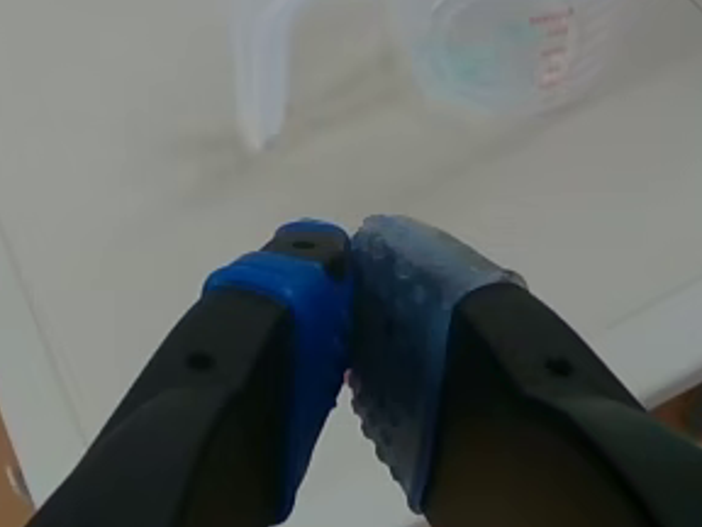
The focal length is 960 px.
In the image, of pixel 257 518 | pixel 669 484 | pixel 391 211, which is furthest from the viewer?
pixel 391 211

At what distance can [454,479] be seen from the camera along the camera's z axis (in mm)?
107

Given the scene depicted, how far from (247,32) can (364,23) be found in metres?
0.075

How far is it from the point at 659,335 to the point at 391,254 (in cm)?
19.5

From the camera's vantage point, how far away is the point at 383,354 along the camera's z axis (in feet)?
0.393

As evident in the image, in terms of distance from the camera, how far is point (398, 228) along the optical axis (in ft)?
0.406

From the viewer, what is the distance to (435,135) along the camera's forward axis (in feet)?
1.069

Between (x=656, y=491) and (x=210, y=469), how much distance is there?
0.035 m

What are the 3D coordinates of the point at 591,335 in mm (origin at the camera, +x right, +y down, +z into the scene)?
(71, 21, 294)

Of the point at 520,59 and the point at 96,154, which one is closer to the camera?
the point at 520,59

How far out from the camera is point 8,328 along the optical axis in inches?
12.01

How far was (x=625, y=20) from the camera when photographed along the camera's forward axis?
33.9 centimetres

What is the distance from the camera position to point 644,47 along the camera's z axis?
1.093ft

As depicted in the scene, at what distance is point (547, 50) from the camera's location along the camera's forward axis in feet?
0.932

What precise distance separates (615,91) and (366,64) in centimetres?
8.5

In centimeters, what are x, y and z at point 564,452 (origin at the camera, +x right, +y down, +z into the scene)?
(1.8, 1.6, 8.3)

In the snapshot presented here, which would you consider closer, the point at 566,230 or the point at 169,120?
the point at 566,230

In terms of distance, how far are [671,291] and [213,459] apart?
241 mm

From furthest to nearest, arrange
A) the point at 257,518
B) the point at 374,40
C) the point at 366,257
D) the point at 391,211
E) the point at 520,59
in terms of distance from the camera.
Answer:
the point at 374,40, the point at 391,211, the point at 520,59, the point at 366,257, the point at 257,518

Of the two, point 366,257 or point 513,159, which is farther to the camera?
point 513,159

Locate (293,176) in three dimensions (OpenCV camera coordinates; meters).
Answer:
(-0.020, -0.029, 0.323)

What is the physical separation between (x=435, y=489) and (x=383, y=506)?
17.2cm

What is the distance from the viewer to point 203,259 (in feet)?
1.024
